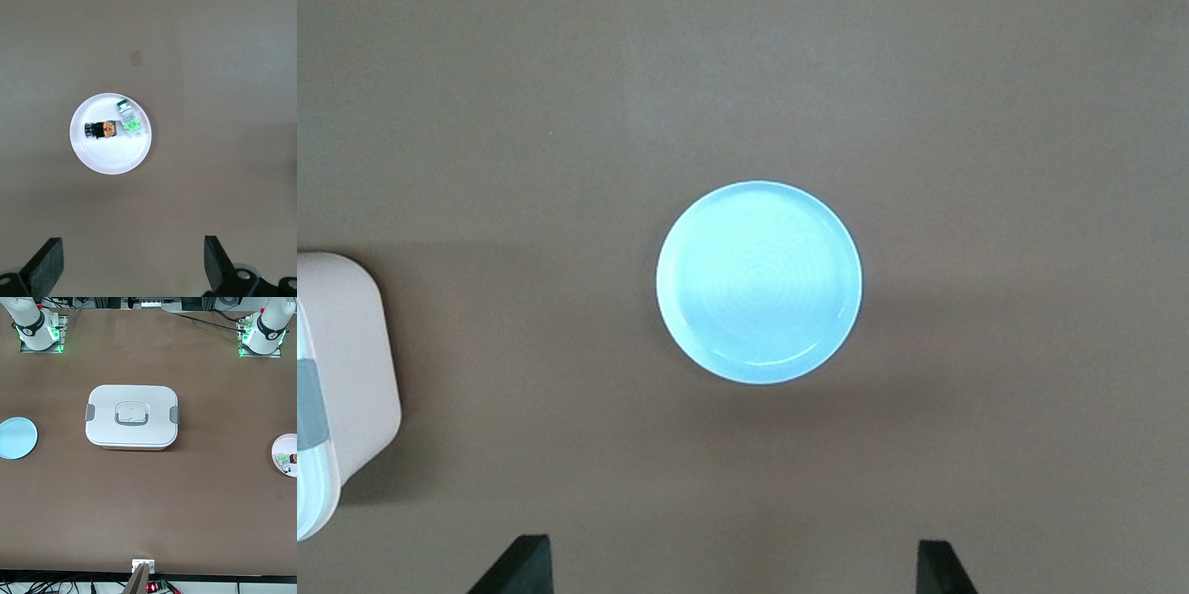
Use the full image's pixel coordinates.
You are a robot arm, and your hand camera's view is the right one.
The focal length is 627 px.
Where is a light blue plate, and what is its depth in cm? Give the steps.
Position in the image: (759, 281)
Opposite edges: (687, 354), (832, 210)
Apparent size = √((832 − 687)² + (354 − 210)²) = 204 px
True size ≈ 18.7 cm
Distance from the camera = focal length × true size / apparent size = 627 × 18.7 / 204 = 57.5 cm
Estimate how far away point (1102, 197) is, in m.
0.563
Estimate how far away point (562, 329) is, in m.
0.591
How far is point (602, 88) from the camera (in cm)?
54.0
